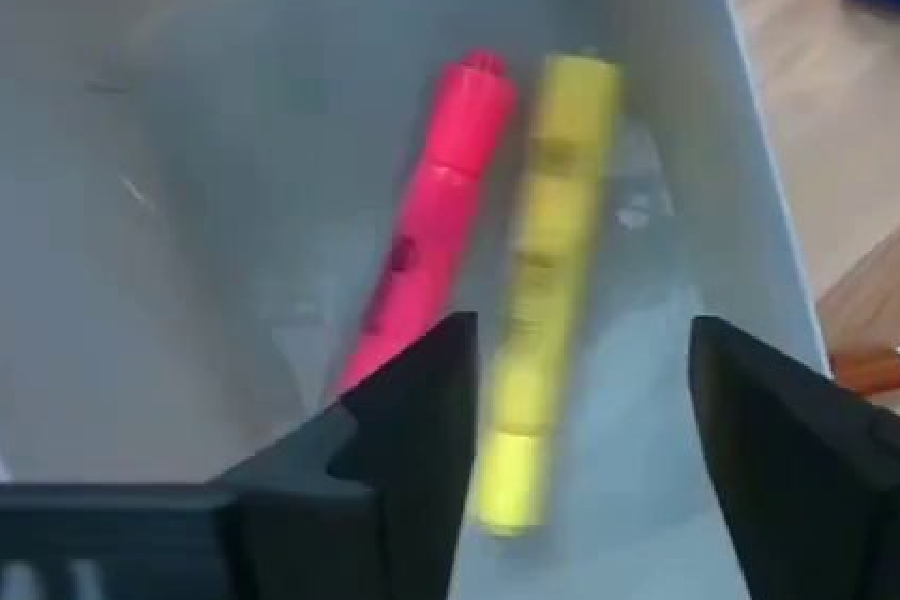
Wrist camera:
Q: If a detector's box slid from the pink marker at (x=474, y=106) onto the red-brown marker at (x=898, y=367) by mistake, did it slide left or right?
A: right
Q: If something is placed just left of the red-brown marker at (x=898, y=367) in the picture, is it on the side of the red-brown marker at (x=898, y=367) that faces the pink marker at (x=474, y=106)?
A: yes
